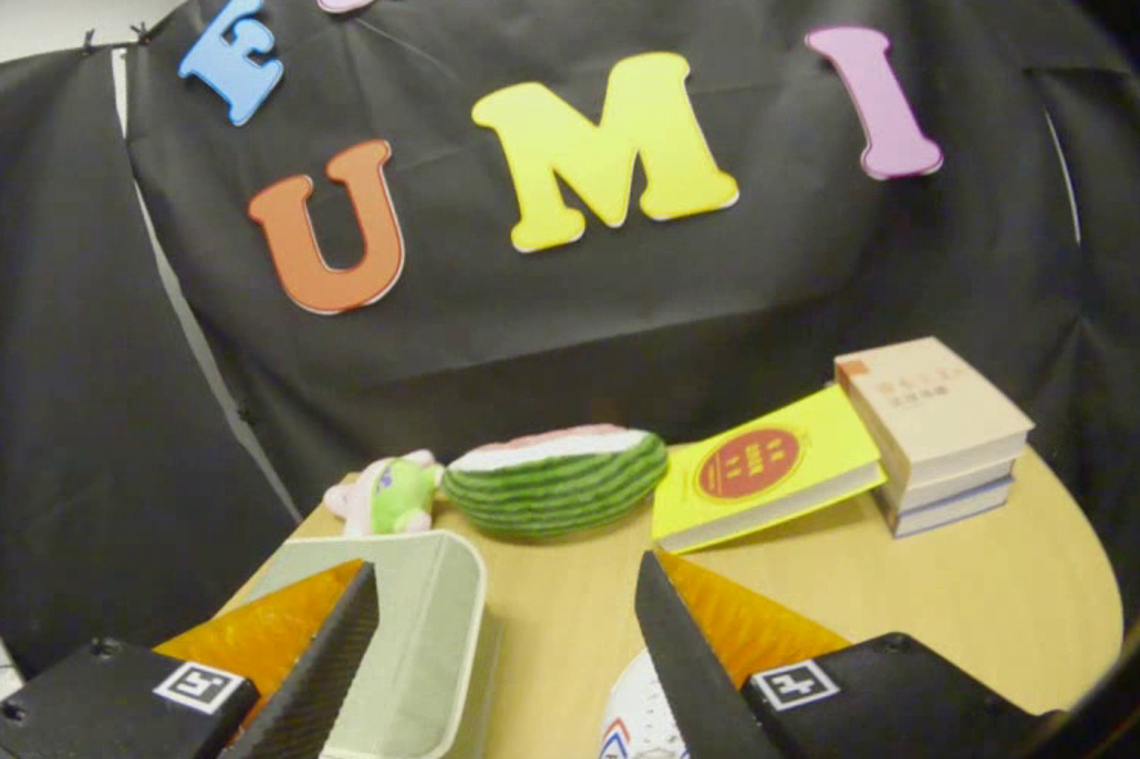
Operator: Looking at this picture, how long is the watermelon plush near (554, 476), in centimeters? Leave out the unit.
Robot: 29
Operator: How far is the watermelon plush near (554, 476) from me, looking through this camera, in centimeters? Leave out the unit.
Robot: 58
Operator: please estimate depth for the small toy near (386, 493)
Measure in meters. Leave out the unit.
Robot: 0.67
